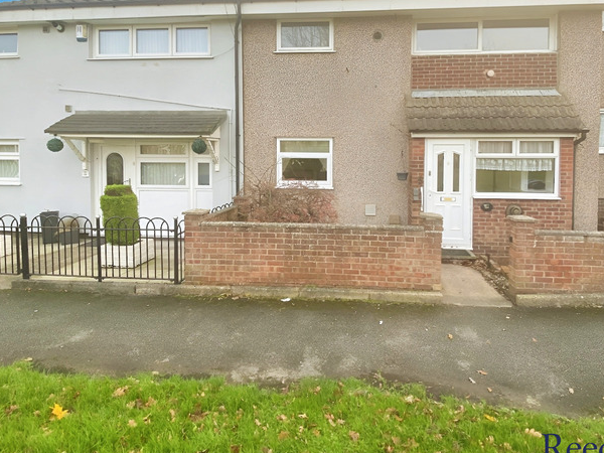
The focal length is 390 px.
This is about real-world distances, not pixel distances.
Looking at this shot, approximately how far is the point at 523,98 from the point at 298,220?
17.6 ft

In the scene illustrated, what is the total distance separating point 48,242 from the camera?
30.0 ft

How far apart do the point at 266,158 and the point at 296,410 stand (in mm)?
6646

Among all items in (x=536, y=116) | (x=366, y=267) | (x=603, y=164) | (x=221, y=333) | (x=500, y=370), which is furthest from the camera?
(x=603, y=164)

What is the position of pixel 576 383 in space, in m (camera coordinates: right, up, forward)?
(2.39, -1.35, 3.37)

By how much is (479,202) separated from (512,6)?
408 cm

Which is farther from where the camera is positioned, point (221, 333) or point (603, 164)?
point (603, 164)

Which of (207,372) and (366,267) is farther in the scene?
(366,267)

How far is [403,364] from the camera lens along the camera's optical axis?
3.79 m

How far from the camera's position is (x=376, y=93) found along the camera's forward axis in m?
8.40

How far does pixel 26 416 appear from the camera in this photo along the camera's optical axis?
3180 millimetres

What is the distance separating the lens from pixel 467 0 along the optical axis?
7511mm

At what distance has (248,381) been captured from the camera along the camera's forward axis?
361 cm

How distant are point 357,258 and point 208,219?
2.39 m

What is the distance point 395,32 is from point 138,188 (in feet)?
22.8

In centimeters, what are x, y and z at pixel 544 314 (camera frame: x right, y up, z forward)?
(305, -110, 485)

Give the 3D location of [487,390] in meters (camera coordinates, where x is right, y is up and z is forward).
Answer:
(1.57, -1.37, 3.33)

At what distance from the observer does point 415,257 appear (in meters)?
5.41

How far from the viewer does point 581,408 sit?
3.03 m

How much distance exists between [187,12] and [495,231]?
815 centimetres

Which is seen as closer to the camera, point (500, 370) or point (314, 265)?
point (500, 370)

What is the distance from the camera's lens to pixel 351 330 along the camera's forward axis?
4564mm

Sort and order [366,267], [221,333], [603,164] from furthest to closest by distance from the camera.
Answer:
1. [603,164]
2. [366,267]
3. [221,333]
